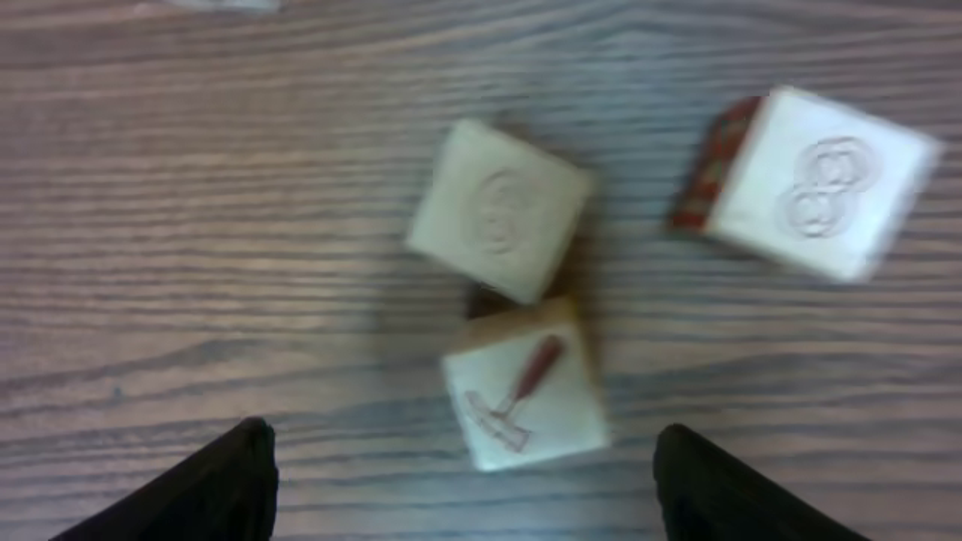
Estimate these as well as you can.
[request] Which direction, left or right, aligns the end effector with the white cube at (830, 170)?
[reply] Right.
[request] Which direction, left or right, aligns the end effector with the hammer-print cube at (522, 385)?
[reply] Right.
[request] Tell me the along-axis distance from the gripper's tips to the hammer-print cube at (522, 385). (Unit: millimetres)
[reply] Approximately 15 millimetres.
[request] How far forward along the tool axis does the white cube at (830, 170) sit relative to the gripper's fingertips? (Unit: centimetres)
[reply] 1.9 centimetres forward.
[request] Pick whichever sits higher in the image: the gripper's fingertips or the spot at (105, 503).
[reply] The gripper's fingertips.
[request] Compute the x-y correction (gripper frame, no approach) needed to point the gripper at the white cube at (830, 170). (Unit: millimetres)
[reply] 67 millimetres right, 50 millimetres up.
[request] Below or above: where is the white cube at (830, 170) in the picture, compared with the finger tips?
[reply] Above.
